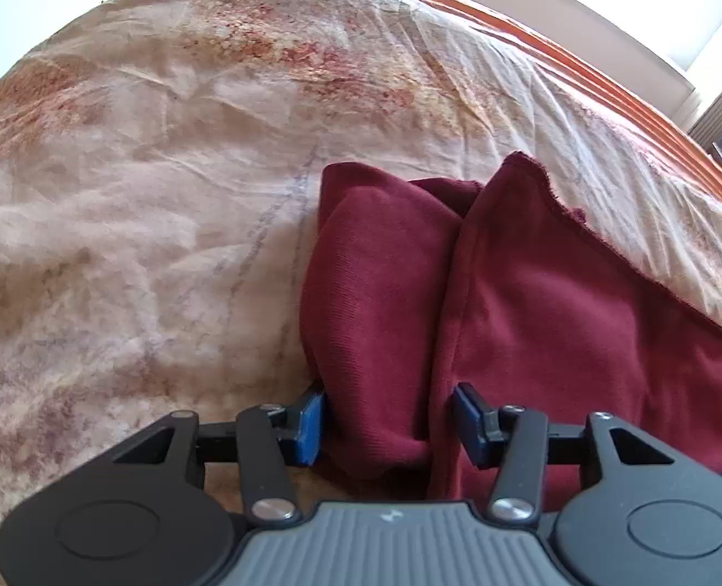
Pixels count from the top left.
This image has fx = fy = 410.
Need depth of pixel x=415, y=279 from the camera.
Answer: 0.168 m.
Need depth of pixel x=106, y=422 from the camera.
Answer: 0.136 m.
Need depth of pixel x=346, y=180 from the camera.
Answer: 0.179 m.
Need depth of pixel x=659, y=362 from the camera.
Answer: 0.243 m.
